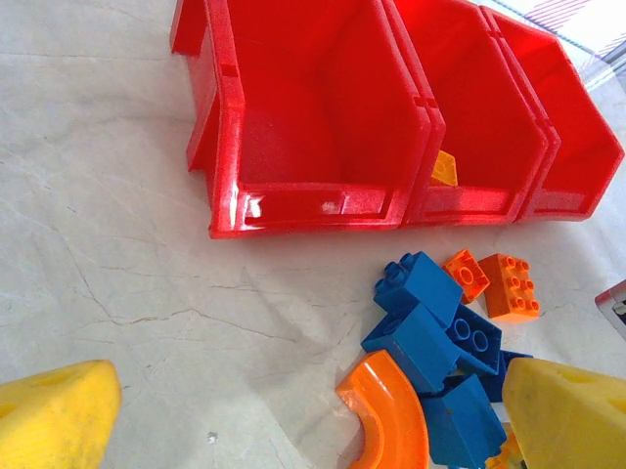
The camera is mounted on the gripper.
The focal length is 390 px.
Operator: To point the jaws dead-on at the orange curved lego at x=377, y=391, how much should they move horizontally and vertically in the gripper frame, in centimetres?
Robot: It's 3.7 cm to the right and 9.5 cm down in the gripper's frame.
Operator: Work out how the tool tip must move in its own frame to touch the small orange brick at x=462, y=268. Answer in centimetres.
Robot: The TCP reaches the small orange brick at x=462, y=268 after a tool-frame translation of 11.3 cm to the right, 7.2 cm down and 17.3 cm forward.
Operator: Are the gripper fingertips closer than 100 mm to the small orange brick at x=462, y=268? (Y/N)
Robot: N.
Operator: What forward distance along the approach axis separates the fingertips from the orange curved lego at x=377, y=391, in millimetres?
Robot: Roughly 82 mm.
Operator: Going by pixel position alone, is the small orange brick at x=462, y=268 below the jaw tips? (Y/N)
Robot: N.
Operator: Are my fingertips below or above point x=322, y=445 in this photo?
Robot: In the photo, the fingertips are above point x=322, y=445.
